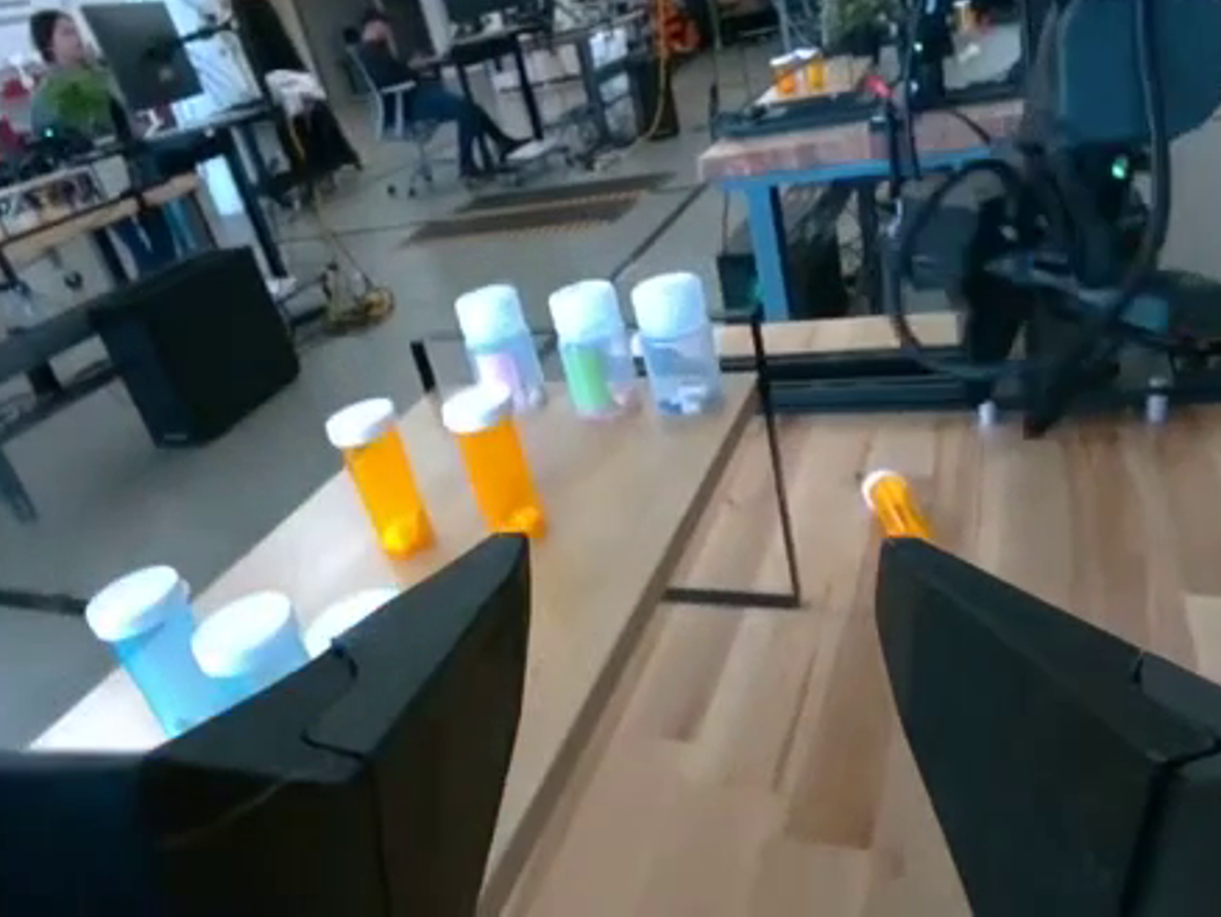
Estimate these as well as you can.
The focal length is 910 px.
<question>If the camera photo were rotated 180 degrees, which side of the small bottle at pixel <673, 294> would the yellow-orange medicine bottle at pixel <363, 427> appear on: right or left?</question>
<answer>right</answer>
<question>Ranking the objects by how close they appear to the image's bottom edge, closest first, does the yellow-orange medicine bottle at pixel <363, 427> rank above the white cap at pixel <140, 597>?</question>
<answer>no</answer>
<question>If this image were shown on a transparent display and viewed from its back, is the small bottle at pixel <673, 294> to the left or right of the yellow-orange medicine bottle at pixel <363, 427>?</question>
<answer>left</answer>
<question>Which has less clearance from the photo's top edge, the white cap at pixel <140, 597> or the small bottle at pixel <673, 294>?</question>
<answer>the small bottle</answer>
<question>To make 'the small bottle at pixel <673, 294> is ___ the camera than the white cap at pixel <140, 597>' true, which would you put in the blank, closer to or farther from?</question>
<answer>farther from</answer>
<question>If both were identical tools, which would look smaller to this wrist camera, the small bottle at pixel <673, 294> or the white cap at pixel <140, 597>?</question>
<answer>the small bottle</answer>
